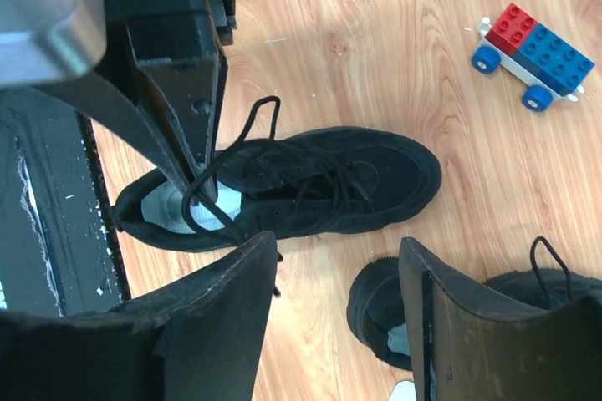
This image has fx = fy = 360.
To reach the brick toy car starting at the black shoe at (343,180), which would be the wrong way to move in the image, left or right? Left
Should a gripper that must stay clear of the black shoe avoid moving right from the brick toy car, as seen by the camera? No
